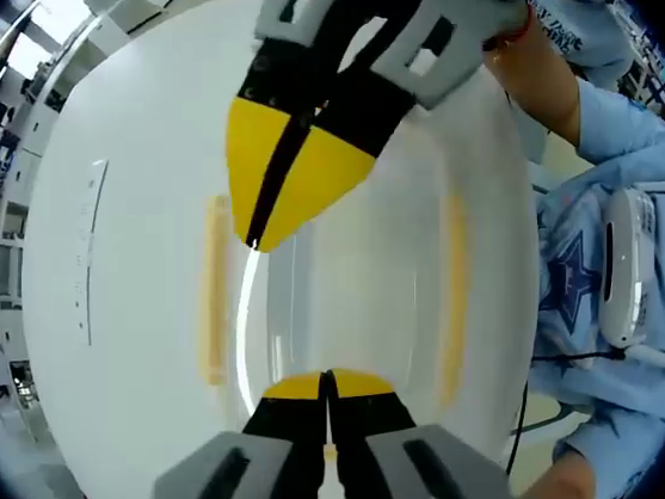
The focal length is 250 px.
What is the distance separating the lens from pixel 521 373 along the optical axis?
165 mm

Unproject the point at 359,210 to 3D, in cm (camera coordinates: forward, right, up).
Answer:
(20.1, 2.2, 3.1)

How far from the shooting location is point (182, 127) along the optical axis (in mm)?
238

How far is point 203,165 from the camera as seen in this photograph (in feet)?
0.739

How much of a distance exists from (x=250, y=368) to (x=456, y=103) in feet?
1.057

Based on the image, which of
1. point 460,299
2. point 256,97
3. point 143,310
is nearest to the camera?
point 256,97

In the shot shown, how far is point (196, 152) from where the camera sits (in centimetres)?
22.9

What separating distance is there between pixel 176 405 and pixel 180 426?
0.030 meters

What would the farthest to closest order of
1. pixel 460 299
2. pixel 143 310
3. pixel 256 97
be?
1. pixel 143 310
2. pixel 460 299
3. pixel 256 97

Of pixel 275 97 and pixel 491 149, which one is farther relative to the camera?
pixel 491 149

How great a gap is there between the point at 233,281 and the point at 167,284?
81 mm

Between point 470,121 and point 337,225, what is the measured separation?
0.567 feet

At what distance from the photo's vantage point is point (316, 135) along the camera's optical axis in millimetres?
62

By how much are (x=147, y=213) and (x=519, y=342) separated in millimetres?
404

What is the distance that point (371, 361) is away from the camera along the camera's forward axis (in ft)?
0.605

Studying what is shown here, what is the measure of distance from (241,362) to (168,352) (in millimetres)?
90

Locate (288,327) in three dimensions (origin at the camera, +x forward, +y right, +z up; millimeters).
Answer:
(195, -35, -63)

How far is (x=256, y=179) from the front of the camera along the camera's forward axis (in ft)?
0.230

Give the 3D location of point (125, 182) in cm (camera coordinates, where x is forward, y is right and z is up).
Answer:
(24.1, -27.1, 9.0)

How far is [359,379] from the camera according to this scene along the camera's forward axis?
9.0 centimetres

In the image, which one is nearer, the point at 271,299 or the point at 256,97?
the point at 256,97

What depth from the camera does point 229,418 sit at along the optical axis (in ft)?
0.621

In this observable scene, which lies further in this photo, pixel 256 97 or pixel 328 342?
pixel 328 342
